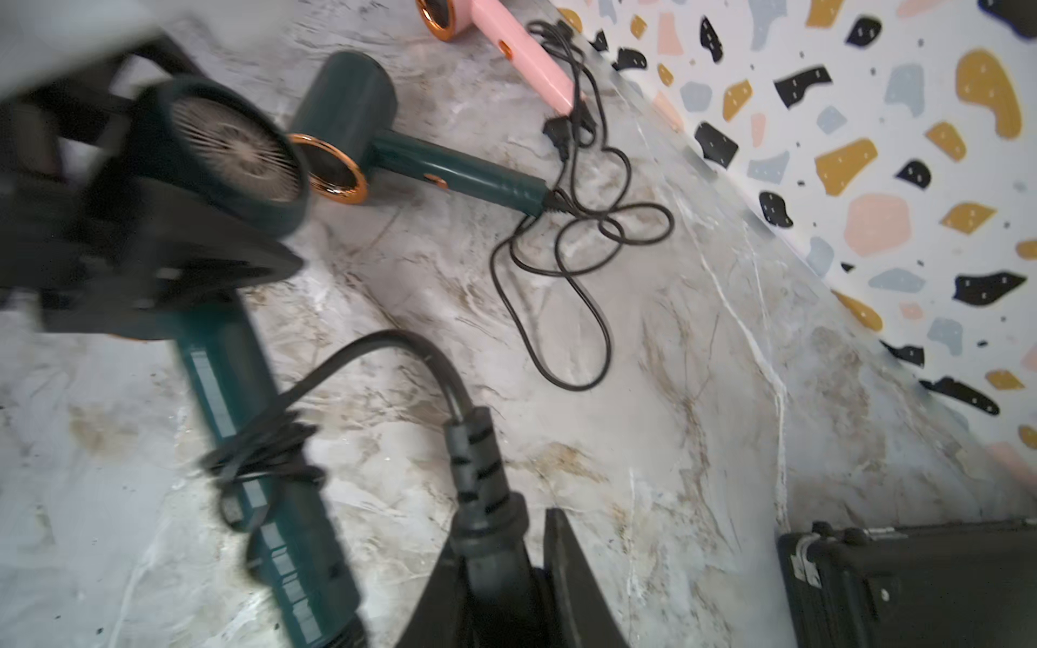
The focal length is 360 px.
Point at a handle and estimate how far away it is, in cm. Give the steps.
Pixel: (430, 163)
Edges: (372, 145), (543, 199)
Apparent size = sqrt((543 - 372)^2 + (199 - 145)^2) = 179 px
True size ≈ 16.3 cm
Depth = focal length * true size / apparent size = 360 * 16.3 / 179 = 32.8 cm
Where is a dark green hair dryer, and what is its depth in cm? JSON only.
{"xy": [347, 140], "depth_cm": 30.6}
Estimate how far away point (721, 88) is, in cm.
40.4
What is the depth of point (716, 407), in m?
0.337
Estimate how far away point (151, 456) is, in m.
0.275
